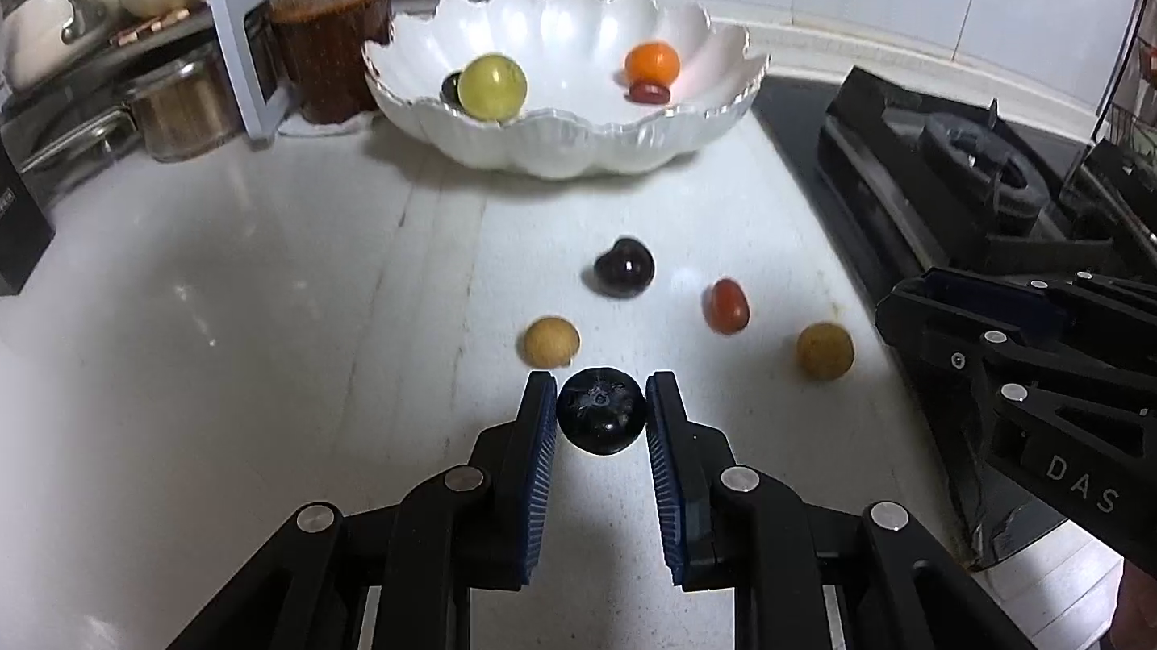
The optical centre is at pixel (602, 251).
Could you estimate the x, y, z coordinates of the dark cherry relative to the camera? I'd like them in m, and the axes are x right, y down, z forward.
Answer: (0.010, 0.004, 0.228)
